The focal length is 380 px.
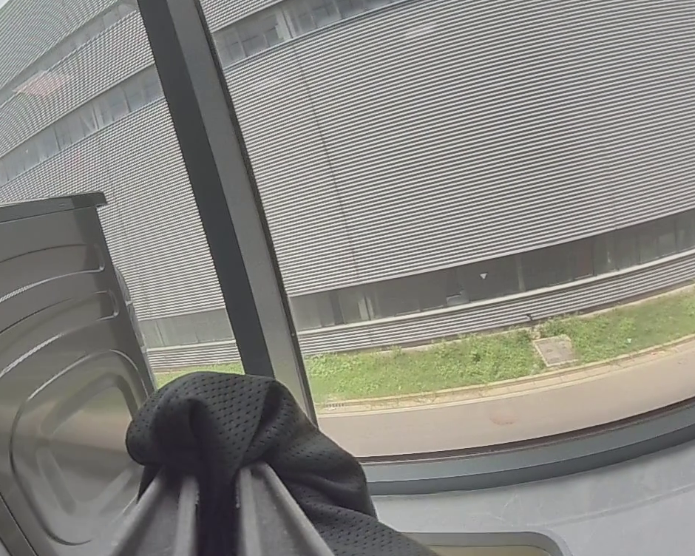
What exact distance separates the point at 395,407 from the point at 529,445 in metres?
0.34

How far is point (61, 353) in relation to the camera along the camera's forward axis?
0.43 meters

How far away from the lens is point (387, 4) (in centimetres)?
65.4

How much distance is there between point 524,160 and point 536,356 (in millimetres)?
403

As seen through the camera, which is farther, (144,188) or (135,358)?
(144,188)

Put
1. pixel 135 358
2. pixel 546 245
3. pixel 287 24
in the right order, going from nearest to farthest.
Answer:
pixel 135 358 → pixel 287 24 → pixel 546 245

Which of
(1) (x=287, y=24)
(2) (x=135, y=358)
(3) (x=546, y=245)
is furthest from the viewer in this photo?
(3) (x=546, y=245)

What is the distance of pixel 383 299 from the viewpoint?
0.83 meters

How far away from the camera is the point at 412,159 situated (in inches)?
28.96

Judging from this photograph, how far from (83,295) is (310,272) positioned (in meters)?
0.46

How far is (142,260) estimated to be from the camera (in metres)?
0.83

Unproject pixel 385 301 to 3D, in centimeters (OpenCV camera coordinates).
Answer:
(8.0, 4.8, 83.3)

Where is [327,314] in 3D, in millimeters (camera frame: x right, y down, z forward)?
(-43, 80, 859)

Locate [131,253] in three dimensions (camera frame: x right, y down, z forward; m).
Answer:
(-0.519, -0.056, 0.832)

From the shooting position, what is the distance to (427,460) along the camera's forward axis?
918 mm

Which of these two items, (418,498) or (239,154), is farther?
(418,498)

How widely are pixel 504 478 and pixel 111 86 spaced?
1297 mm

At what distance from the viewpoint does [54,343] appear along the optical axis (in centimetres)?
41.9

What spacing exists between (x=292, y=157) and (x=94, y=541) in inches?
30.00

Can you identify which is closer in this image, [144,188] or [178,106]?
[178,106]

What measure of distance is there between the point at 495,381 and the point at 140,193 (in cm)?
91.1

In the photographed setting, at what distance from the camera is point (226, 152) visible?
0.68 m

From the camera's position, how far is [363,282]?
2.695 feet
